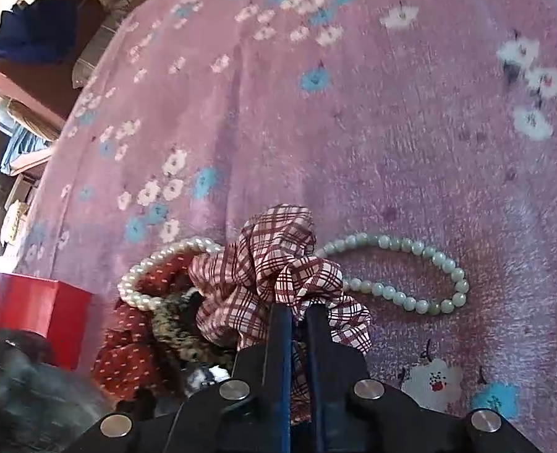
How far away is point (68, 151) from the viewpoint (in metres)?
0.45

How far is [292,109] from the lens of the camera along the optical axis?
0.24m

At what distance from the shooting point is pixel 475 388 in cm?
12.6

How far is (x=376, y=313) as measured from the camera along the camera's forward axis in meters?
0.16

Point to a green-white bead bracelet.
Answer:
(415,276)

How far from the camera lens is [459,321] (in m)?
0.14

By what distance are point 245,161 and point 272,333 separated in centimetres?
16.3

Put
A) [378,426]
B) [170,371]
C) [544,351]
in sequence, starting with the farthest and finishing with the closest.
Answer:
[170,371]
[544,351]
[378,426]

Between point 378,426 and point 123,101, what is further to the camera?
point 123,101

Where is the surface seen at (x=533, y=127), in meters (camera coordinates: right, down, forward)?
(0.122, -0.047, 0.148)

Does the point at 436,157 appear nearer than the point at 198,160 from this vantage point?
Yes

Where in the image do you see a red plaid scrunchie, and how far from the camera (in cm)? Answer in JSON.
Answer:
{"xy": [272, 271], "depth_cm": 13.1}

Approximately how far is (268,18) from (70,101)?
1.68 meters

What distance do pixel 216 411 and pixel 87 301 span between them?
268 millimetres

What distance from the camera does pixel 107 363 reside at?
20.4 centimetres

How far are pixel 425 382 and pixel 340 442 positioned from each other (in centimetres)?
9.1

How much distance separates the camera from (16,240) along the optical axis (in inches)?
81.60

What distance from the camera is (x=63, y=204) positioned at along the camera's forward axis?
1.309ft

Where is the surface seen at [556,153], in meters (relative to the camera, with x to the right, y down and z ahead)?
(0.127, -0.032, 0.138)
